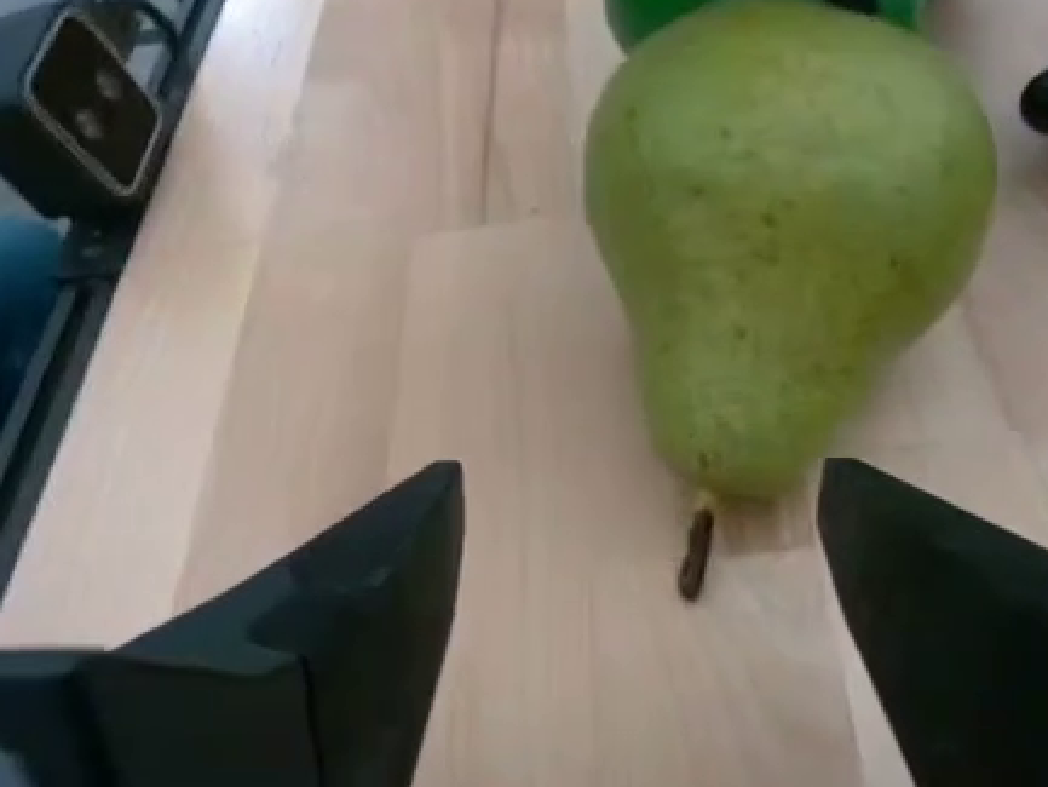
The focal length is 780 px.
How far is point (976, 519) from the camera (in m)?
0.08
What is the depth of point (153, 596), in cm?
17.4
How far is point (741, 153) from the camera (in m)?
0.13
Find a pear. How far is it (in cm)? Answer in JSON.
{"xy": [790, 148], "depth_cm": 13.0}
